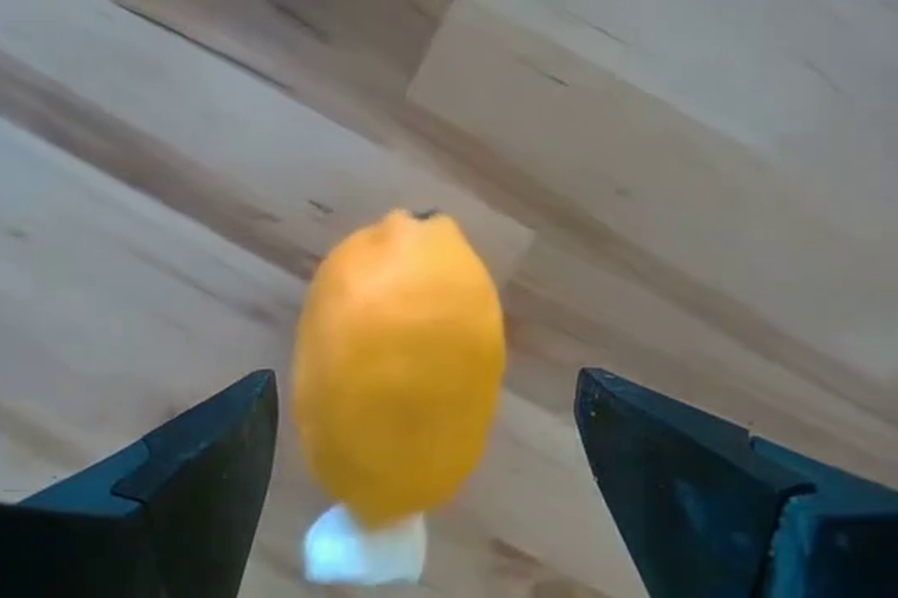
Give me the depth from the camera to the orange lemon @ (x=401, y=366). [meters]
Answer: 0.110 meters
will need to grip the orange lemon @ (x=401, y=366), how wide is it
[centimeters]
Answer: 4.7 centimeters
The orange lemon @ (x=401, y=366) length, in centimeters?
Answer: 7.0 centimeters
